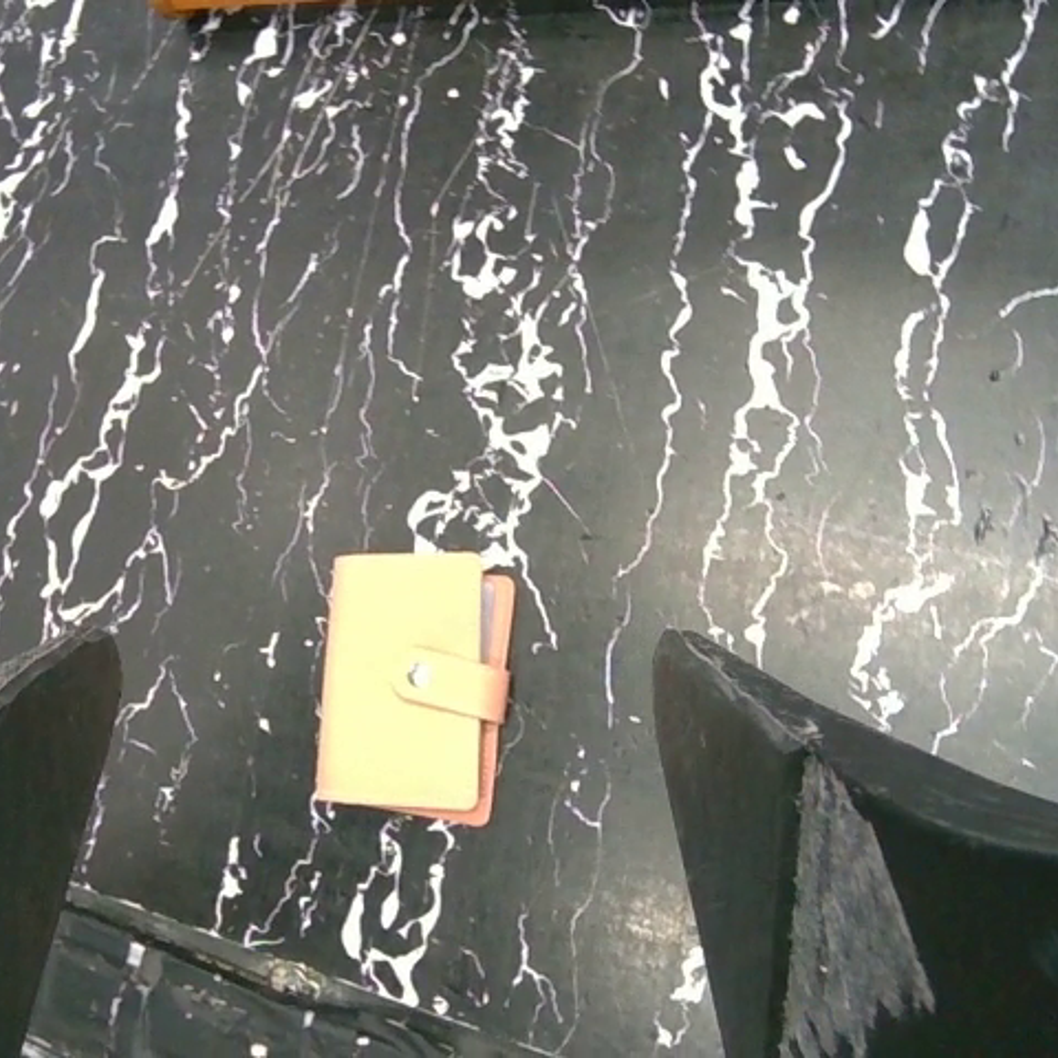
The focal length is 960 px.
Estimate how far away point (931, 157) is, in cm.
37.7
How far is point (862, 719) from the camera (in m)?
0.351
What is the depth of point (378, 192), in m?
0.469
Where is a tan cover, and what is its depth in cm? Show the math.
Pixel: (411, 666)
Opposite edges: (403, 812), (426, 555)
Span in pixels = √((426 - 403)² + (812 - 555)²) = 258 px
Real span ≈ 10.6 cm
Depth = focal length · real span / span in pixels = 960 · 10.6 / 258 = 39.4 cm
